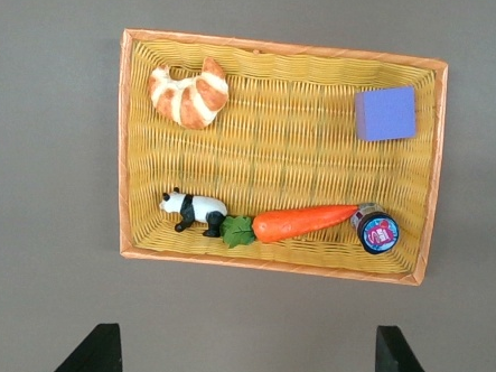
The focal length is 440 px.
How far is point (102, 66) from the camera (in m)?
0.589
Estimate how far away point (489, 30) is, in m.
0.576
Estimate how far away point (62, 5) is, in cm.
57.8
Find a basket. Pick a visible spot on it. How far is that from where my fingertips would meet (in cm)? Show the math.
Where the fingertips would meet: pixel (248, 351), depth ≈ 16.4 cm
Basket: pixel (283, 148), depth ≈ 59.9 cm
Forward = object depth - fingertip depth = 59.9 - 16.4 = 43.5 cm
Right of the fingertips ≈ 2.2 cm
Down from the fingertips ≈ -11.6 cm
Distance = √(forward² + right² + down²) = √(43.5² + 2.2² + (-11.6)²) = 45.1 cm
